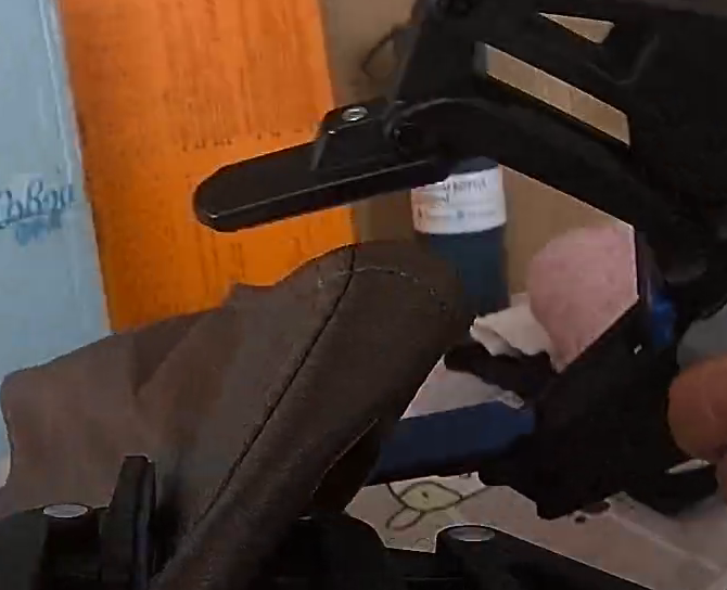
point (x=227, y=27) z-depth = 49 centimetres
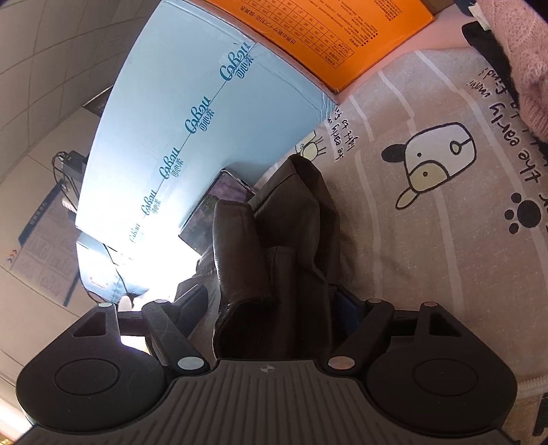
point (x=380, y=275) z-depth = 13 centimetres
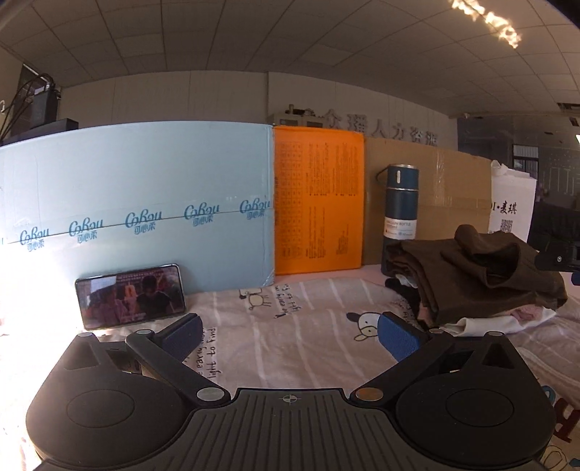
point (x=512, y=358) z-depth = 7 centimetres
